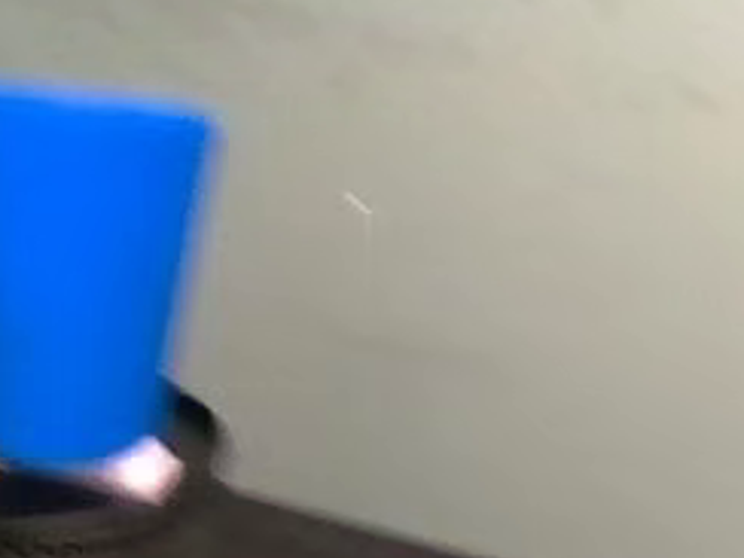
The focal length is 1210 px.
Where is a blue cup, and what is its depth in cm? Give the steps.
Location: (74, 184)
Edge pixels: (28, 469), (75, 90)
Size in pixels = √((75 − 28)² + (469 − 90)²) = 382 px
Real size ≈ 8.4 cm
Distance = focal length × real size / size in pixels = 1210 × 8.4 / 382 = 26.6 cm
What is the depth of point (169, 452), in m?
0.292
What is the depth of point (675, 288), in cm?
69.3
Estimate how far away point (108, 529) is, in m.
0.262
